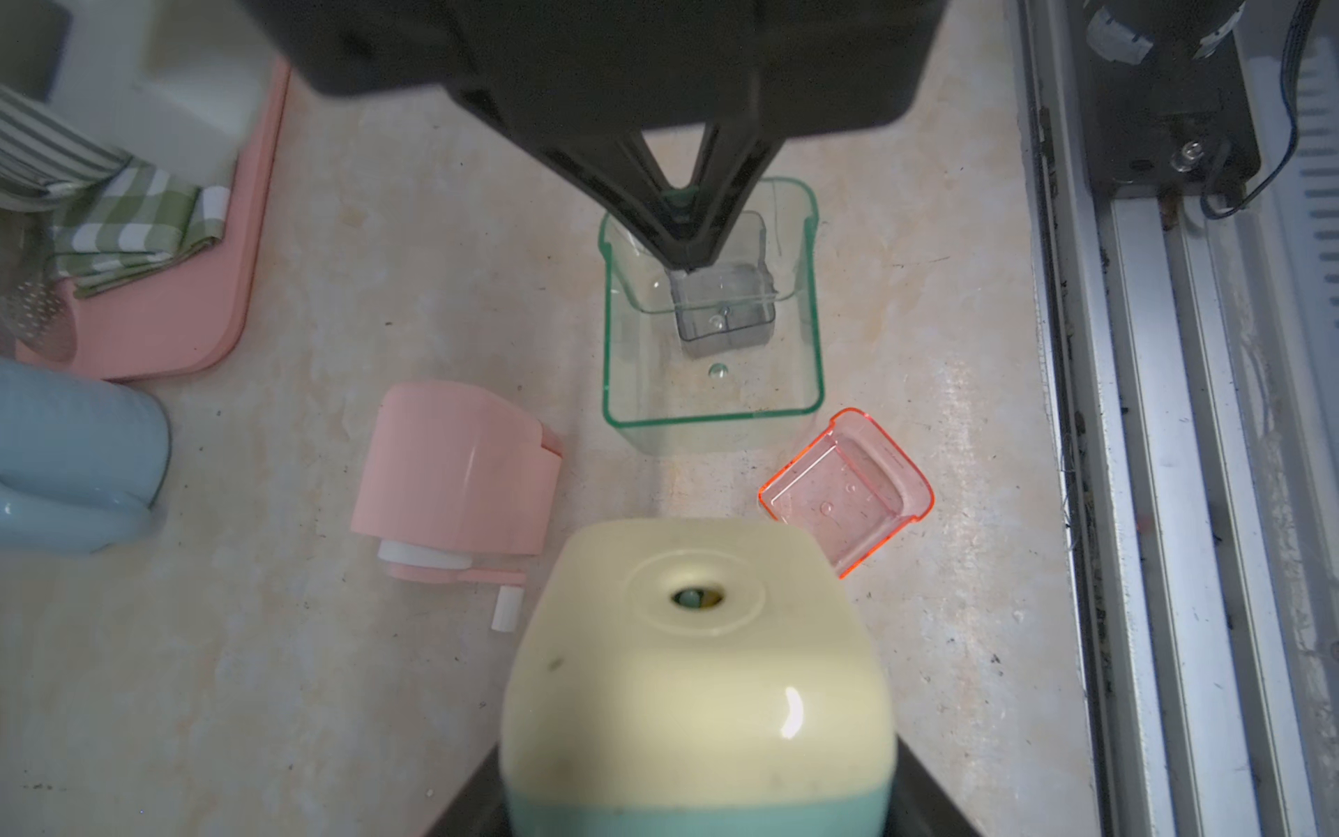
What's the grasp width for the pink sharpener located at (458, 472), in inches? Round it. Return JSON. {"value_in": 3}
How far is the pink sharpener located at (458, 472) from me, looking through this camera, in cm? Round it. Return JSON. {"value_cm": 18}
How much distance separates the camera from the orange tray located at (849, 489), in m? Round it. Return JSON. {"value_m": 0.23}
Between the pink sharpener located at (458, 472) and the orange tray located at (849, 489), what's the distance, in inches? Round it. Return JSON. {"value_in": 7}
